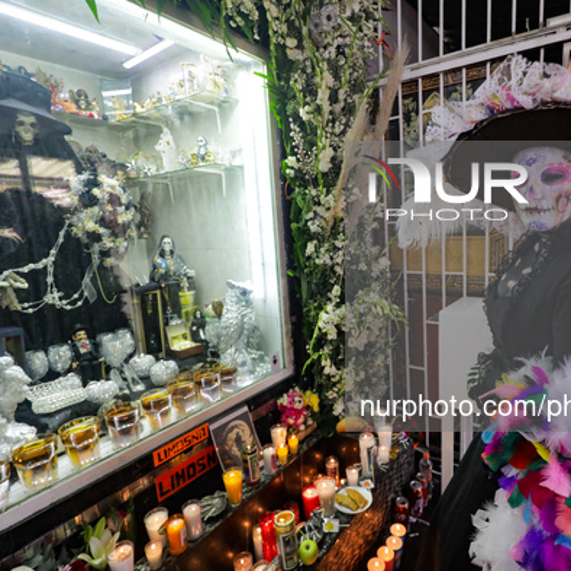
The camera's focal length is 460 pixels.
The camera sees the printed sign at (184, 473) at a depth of thirty-five inches.
